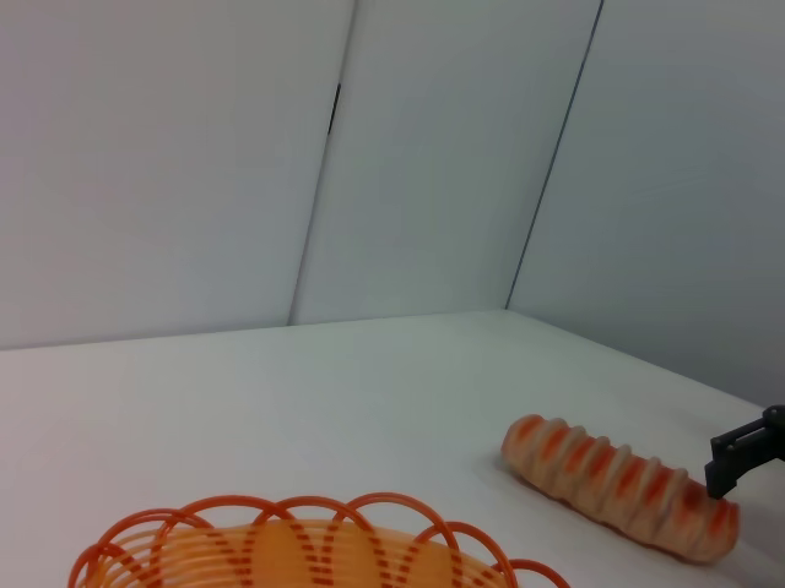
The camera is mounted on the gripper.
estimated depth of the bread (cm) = 43.0
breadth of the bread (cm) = 4.6
